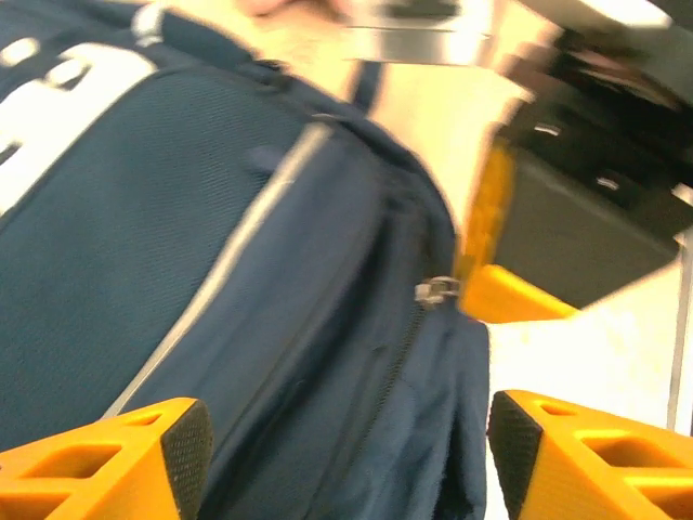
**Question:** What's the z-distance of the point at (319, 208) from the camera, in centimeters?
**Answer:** 20 centimeters

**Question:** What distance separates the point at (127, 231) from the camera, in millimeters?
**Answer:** 195 millimeters

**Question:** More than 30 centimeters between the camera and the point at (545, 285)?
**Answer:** No

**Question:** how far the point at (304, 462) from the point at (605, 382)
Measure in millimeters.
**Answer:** 212 millimeters

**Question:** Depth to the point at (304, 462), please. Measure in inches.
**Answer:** 6 inches

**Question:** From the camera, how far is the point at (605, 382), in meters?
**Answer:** 0.26 meters

